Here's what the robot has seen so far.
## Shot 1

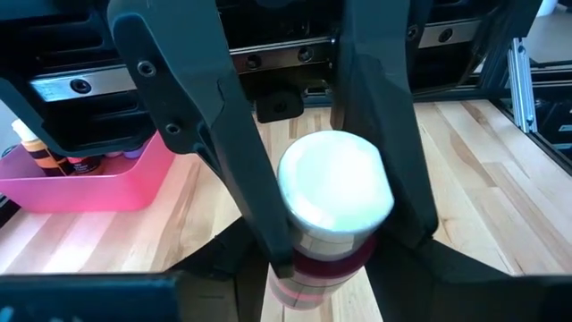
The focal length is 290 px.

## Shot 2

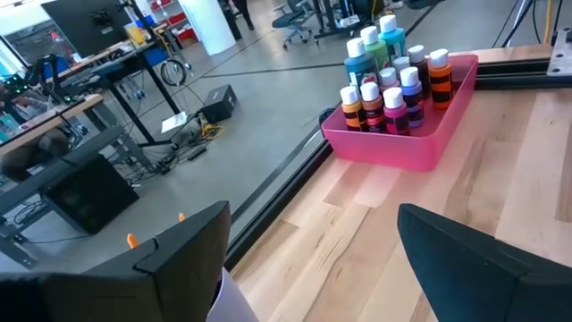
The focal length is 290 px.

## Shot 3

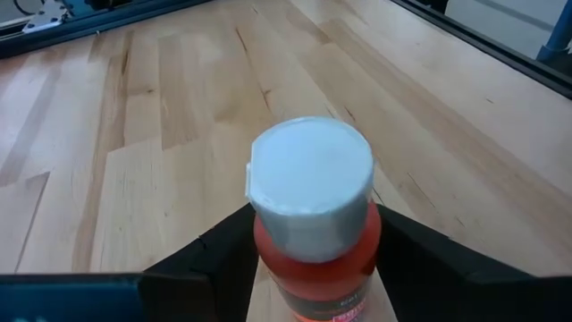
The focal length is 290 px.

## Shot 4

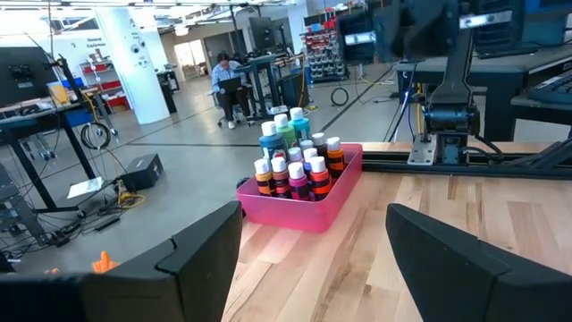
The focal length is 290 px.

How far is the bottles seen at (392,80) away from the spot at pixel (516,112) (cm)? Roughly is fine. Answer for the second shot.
19
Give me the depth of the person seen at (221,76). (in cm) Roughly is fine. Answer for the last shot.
448
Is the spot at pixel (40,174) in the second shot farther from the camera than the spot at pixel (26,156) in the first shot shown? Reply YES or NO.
YES
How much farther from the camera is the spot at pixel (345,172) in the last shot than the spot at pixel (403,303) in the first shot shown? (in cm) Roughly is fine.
48
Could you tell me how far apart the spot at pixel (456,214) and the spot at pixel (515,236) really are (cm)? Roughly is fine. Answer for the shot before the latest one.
3
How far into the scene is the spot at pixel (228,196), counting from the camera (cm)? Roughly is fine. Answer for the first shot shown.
38
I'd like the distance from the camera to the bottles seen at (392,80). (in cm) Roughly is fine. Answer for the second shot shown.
49
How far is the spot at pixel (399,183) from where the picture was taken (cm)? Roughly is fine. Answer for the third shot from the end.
42
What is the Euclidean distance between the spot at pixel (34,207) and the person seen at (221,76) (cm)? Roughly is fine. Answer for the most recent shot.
285
